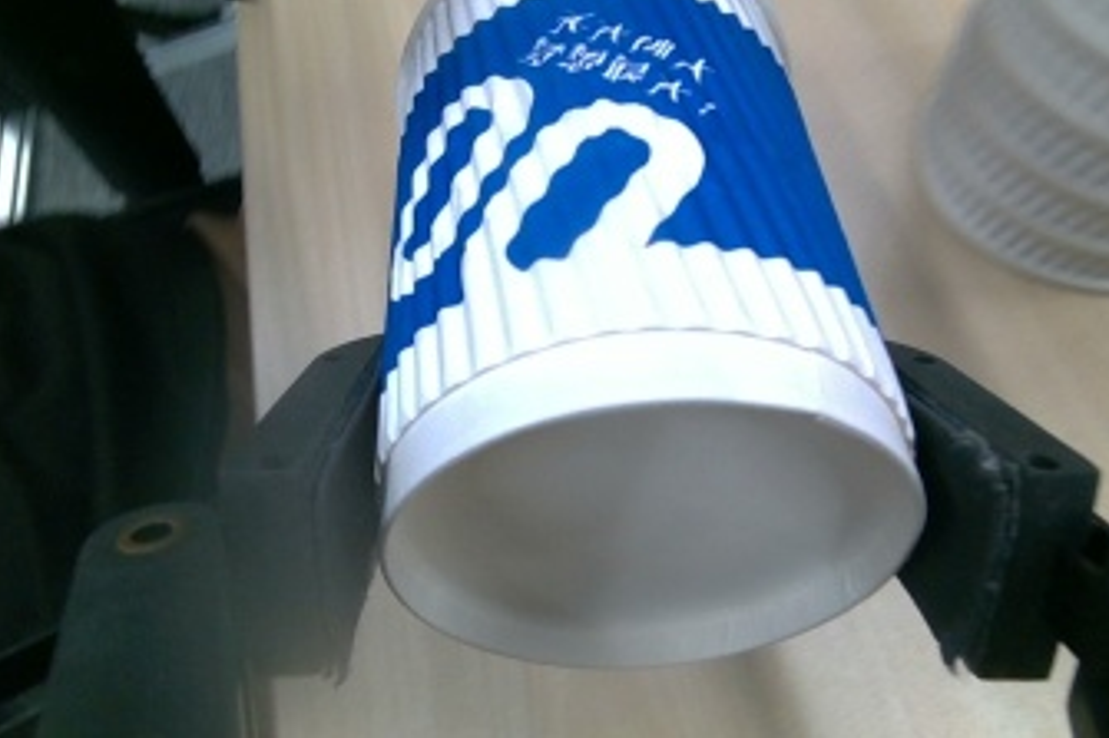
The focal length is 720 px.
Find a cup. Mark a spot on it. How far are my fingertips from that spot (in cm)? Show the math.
Where the fingertips would meet: at (611, 382), depth ≈ 11.2 cm
Cup: at (657, 504), depth ≈ 7.0 cm
Forward = object depth - fingertip depth = 7.0 - 11.2 = -4.2 cm
Right of the fingertips ≈ 0.1 cm
Down from the fingertips ≈ 1.0 cm
Straight-line distance = √(forward² + right² + down²) = √((-4.2)² + 0.1² + 1.0²) = 4.3 cm
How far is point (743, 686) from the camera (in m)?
0.142
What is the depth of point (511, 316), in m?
0.063
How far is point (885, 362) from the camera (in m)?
0.070
